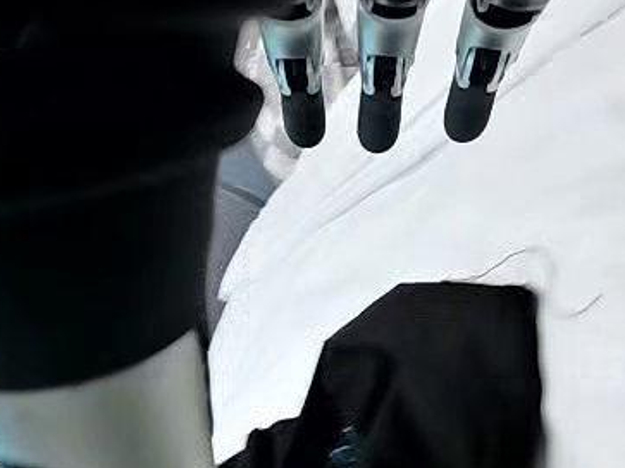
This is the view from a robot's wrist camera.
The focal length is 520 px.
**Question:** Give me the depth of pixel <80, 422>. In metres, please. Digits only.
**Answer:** 0.063

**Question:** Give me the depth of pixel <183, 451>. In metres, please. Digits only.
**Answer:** 0.072

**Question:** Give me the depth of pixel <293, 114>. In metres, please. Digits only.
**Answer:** 0.180

